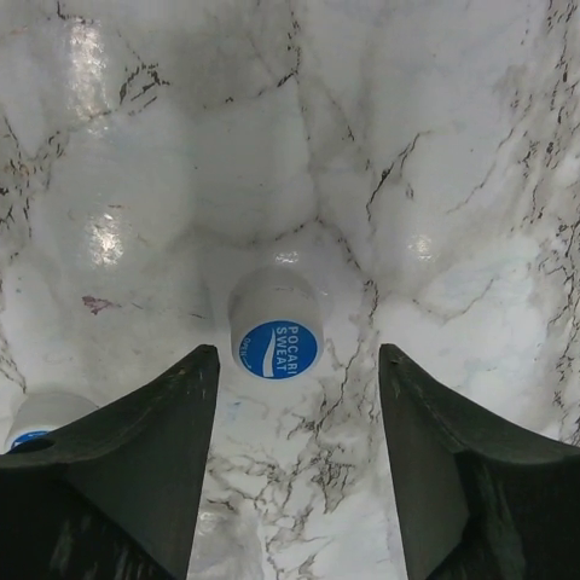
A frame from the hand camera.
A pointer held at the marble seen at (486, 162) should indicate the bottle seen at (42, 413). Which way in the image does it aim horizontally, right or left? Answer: left
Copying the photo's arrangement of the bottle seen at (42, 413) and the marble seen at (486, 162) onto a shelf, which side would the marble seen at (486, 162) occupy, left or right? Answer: right
